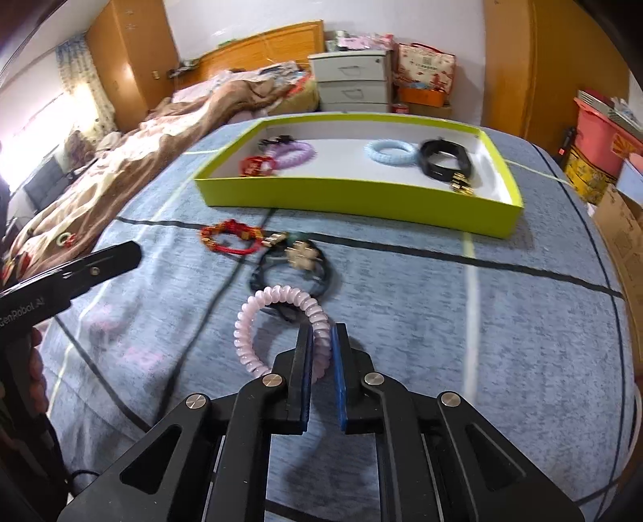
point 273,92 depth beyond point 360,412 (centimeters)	91.7
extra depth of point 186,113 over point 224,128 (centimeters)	68.8
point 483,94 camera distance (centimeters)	102.7
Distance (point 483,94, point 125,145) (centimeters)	226.5
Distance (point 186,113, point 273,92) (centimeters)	56.3
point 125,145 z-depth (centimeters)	100.0
